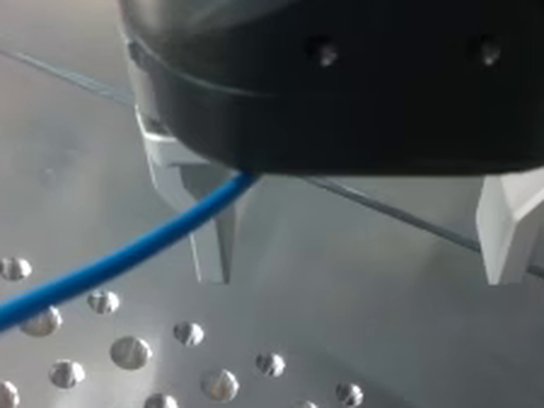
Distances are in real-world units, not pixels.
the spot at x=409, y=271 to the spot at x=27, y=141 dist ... 4.3 inches.
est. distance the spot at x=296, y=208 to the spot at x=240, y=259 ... 1.1 inches.
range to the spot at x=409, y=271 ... 8.1 inches.
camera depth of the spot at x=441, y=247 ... 8.6 inches.
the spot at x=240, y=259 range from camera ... 7.4 inches.
